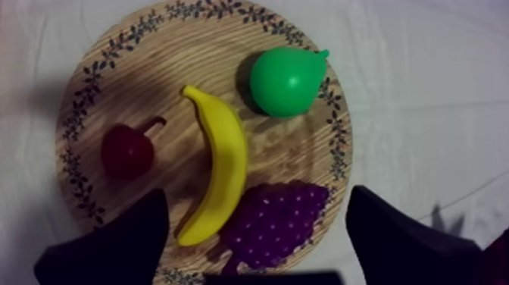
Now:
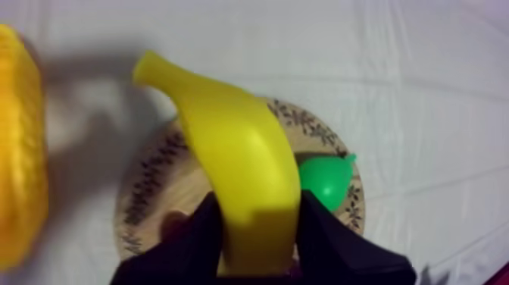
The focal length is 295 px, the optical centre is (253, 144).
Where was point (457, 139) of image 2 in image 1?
[450, 60]
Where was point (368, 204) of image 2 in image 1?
[354, 119]
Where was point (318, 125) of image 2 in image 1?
[281, 22]
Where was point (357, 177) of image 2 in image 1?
[335, 83]
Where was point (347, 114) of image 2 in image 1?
[315, 17]
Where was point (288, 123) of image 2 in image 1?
[244, 19]
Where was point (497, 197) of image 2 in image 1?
[505, 134]
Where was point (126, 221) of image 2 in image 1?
[65, 135]
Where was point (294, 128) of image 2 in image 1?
[252, 24]
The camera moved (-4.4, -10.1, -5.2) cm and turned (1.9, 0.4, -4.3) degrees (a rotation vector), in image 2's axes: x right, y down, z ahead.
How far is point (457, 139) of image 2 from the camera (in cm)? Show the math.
Match in image 1: (450, 60)
Lens distortion: too large to triangulate
Depth ~ 49.1 cm
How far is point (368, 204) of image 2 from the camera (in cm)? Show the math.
Match in image 1: (354, 119)
Lens distortion: too large to triangulate
Depth ~ 41.2 cm
